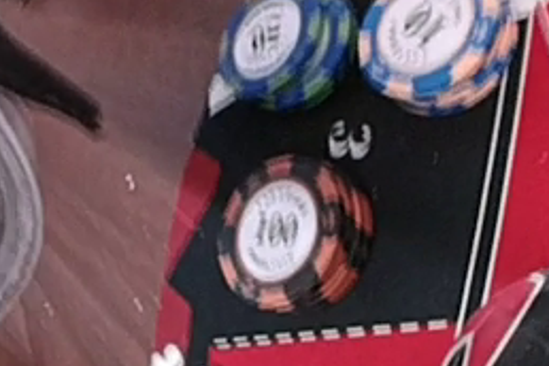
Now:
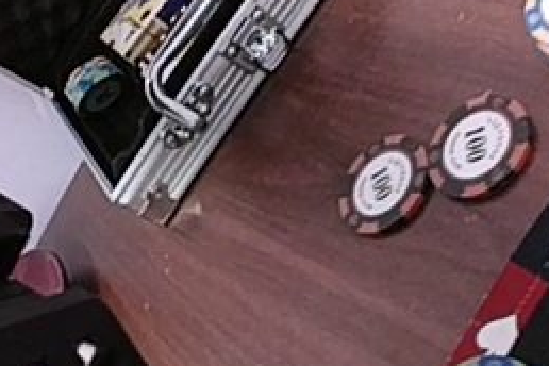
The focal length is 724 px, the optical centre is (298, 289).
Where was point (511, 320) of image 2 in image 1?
out of view
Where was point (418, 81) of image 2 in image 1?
out of view
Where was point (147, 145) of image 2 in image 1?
out of view
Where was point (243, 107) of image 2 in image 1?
out of view
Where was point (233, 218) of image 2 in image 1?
out of view
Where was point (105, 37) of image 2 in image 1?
out of view
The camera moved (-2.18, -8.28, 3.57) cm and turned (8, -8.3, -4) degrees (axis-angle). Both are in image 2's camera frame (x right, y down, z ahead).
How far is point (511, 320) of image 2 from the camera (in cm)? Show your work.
Same point in image 1: out of view, so can't triangulate
Depth by eye ≈ 20.1 cm
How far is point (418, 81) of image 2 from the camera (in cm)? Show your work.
Same point in image 1: out of view, so can't triangulate
Depth by eye ≈ 27.0 cm
